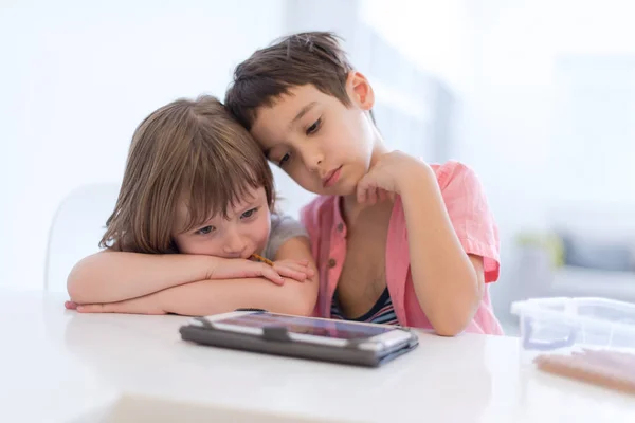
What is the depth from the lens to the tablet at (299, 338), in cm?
62.6
